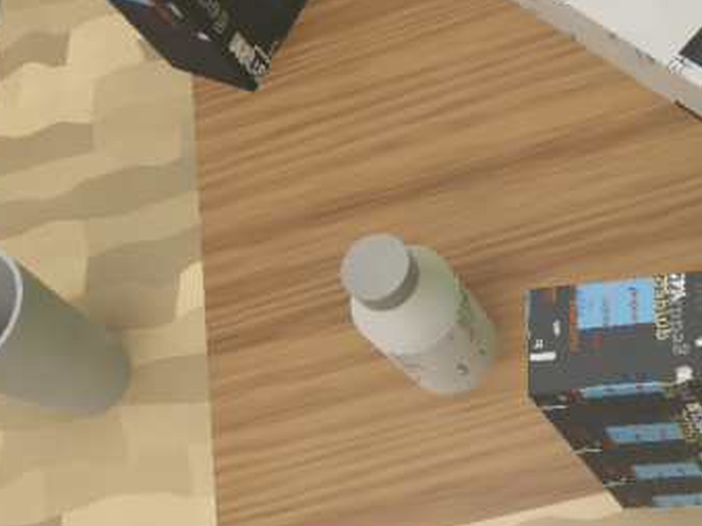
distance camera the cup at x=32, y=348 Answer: 52.6 centimeters.
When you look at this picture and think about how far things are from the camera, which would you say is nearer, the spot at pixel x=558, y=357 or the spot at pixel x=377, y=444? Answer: The spot at pixel x=558, y=357.
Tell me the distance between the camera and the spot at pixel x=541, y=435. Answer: 49.9 centimeters.
